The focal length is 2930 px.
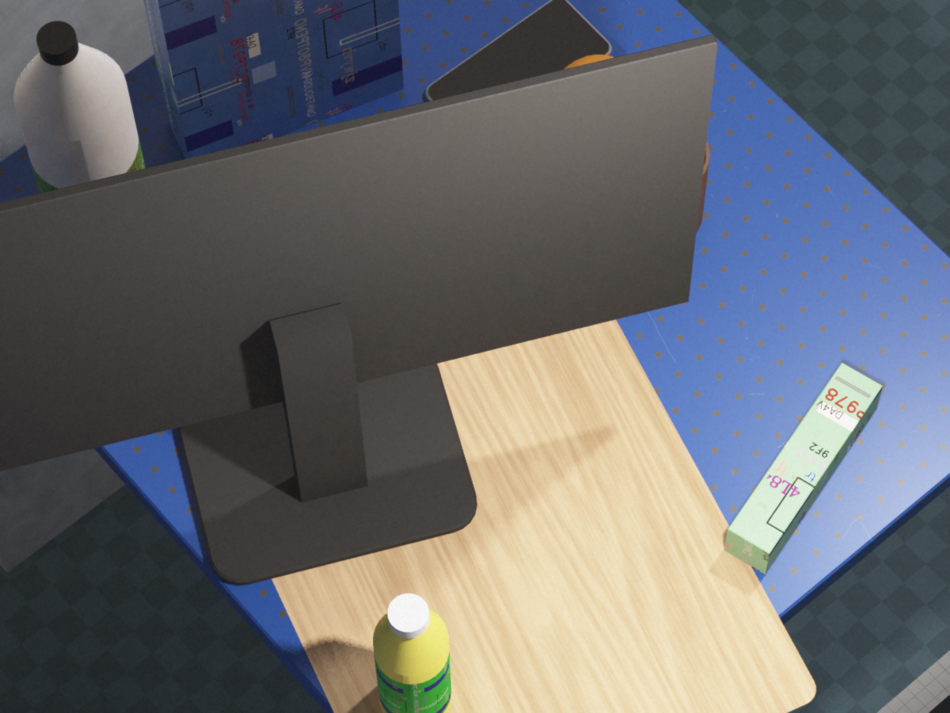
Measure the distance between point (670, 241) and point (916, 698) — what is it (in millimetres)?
543

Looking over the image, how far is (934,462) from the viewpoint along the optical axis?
2.379 metres

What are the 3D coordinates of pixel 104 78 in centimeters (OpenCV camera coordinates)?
(-28.4, -21.4, 225.0)

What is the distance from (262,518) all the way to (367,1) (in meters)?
0.433

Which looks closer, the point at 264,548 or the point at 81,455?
the point at 264,548

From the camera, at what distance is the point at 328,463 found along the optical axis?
2307 millimetres

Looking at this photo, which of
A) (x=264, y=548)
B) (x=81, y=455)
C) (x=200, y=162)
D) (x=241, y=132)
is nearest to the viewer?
(x=200, y=162)

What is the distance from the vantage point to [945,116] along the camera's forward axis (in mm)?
3549

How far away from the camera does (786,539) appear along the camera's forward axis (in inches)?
92.06

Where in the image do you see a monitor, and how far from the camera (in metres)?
[346,295], 2.129 metres

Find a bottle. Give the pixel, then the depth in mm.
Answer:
(412, 658), 2158 mm

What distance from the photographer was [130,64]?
269.6 cm

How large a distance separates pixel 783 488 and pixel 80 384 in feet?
1.867

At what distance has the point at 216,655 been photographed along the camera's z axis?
10.650ft

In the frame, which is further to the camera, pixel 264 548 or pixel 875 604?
pixel 875 604

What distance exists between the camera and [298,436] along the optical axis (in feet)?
7.380

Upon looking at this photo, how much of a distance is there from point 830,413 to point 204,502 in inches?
20.00

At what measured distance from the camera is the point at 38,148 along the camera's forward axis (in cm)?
228.0

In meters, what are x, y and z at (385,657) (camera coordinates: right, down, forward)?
(-0.066, 0.223, 2.168)
